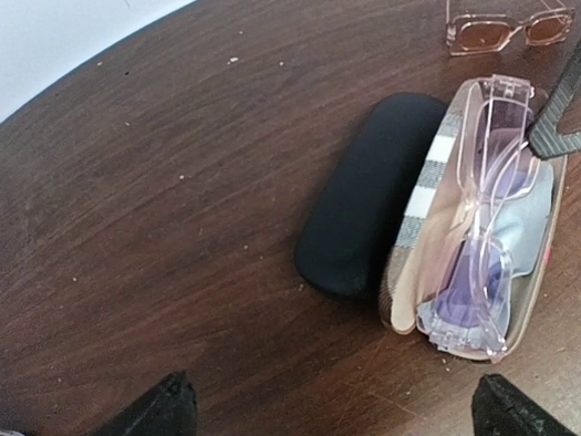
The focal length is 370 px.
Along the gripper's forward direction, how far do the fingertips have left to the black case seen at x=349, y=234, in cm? 12.6 centimeters
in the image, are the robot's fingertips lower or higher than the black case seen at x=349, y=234 Lower
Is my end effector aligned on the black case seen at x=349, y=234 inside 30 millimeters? Yep
